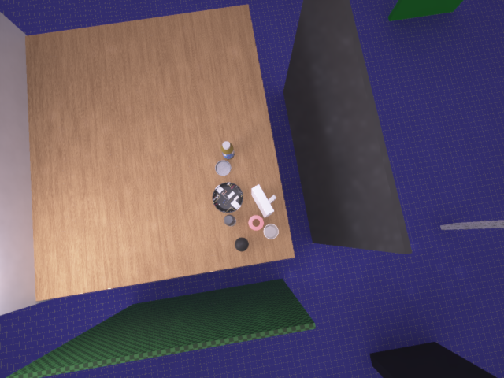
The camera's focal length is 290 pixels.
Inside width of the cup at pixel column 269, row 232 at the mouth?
56 mm

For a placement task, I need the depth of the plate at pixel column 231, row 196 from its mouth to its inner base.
11 mm

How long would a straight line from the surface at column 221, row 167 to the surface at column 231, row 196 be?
135 mm

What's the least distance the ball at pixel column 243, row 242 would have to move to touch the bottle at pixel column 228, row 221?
55 mm

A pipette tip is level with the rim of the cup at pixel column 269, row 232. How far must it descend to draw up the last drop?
57 mm

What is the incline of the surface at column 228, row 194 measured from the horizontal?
0 deg

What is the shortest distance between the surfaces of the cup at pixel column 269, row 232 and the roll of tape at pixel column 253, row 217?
11 mm

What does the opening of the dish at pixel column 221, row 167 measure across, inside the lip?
64 mm

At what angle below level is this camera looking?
81 deg

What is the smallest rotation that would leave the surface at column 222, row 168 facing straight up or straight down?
0 deg

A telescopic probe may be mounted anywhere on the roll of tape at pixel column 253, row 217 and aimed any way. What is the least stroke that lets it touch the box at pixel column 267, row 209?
10 mm

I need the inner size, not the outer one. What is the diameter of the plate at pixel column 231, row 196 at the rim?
123 mm

